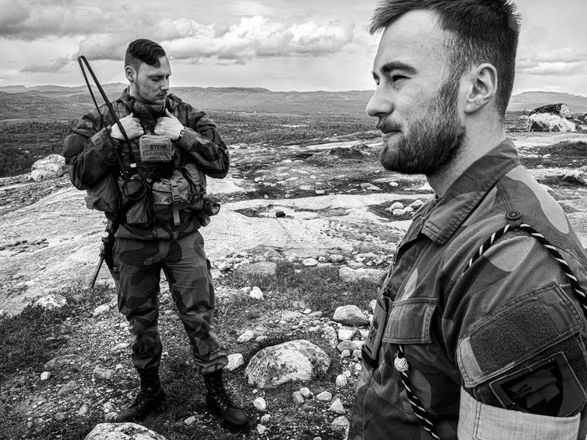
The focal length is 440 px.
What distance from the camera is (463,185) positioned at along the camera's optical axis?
4.40 ft

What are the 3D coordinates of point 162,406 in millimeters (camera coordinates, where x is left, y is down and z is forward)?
(1073, 1533, 3662)

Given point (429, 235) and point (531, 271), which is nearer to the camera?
point (531, 271)

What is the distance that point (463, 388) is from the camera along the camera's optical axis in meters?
1.08

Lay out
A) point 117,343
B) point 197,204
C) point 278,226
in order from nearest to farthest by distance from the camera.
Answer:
point 197,204 → point 117,343 → point 278,226

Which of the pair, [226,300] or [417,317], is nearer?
[417,317]

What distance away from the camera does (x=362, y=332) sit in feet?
14.6

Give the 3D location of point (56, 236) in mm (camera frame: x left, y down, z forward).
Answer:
(4326, 306, 8261)

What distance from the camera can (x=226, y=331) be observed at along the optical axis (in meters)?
4.65

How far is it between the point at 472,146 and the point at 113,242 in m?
3.15

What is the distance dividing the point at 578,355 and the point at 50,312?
5414 mm

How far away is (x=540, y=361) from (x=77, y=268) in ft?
21.8

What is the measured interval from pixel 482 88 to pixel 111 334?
14.8 ft

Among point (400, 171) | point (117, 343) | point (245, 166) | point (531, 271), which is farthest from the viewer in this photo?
point (245, 166)

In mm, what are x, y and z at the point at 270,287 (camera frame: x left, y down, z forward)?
(285, 843, 5469)

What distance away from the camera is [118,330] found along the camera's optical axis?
478 centimetres

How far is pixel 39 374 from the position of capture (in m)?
4.19

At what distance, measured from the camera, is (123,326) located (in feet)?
15.8

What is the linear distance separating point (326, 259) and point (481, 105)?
5117 millimetres

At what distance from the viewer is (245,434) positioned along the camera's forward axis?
131 inches

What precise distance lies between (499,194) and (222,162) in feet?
9.08

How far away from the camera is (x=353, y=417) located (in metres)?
1.67
